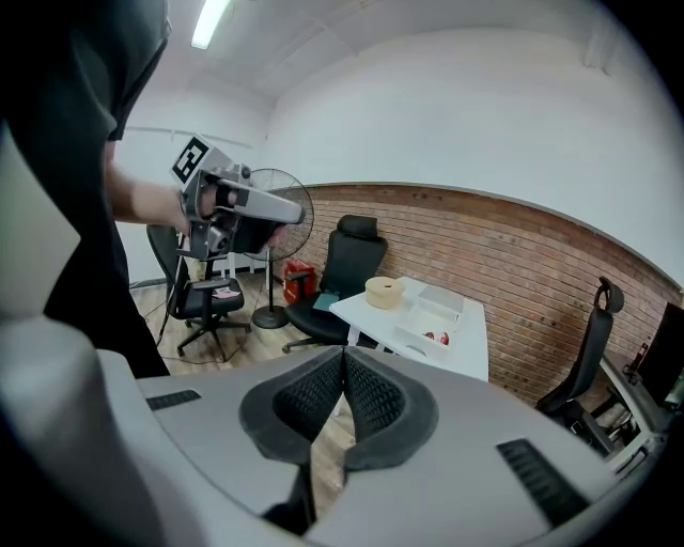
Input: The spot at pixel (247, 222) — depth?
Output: Its depth is about 20.2cm.
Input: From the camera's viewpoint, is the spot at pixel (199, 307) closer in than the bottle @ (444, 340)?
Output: No.
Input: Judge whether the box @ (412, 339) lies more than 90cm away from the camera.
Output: No.
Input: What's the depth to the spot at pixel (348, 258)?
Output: Around 134.2cm.
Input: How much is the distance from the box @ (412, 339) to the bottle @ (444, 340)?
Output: Best guess: 11.1cm.
